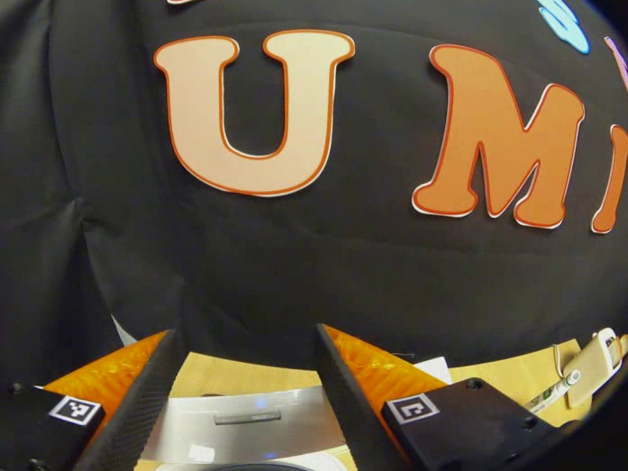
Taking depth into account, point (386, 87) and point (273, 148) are 8.3 in apart.
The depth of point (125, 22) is 12.7 in.
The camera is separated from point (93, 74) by 14.5 in.
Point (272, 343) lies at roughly 25.6 in from the camera.
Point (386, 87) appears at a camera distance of 14.2 in.
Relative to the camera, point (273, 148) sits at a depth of 17.1 in.
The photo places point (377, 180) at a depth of 16.9 in.
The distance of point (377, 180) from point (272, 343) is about 19.2 in.
